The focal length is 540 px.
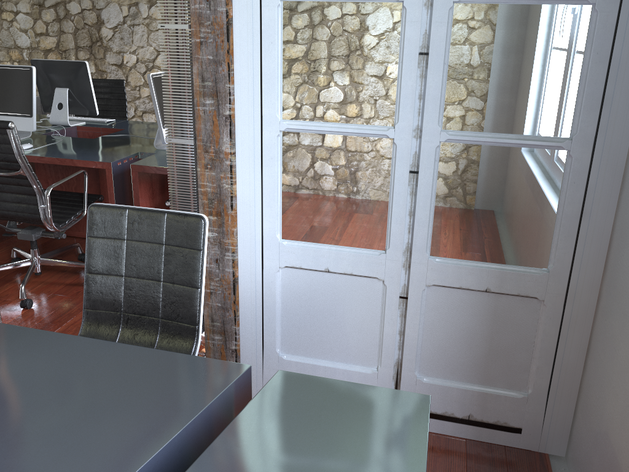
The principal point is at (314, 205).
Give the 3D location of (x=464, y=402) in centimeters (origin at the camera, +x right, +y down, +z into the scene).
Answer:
(56, 74, 205)

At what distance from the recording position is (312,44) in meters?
1.81

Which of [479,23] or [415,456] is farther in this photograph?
[479,23]

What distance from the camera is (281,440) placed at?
1.15 meters

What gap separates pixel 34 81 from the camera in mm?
3491

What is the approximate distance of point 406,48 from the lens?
5.66 ft

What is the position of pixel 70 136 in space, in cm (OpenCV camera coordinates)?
(-185, -53, 414)

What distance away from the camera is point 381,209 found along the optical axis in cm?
192

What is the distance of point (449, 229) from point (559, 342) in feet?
1.80

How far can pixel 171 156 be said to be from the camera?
2018 millimetres

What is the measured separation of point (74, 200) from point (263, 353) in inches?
68.9

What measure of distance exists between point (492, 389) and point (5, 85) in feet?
11.2

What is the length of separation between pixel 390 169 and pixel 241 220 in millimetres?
594

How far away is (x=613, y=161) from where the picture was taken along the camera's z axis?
1680 mm

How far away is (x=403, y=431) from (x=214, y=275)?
3.74ft

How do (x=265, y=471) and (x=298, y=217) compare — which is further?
(x=298, y=217)

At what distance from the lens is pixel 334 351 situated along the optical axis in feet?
7.03

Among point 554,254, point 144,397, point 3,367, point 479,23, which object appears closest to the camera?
point 144,397

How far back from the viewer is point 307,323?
2.13m

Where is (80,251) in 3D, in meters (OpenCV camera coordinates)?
(-1.51, 0.29, 3.51)

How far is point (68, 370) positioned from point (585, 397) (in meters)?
1.64

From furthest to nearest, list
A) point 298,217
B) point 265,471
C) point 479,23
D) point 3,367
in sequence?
point 298,217, point 479,23, point 3,367, point 265,471
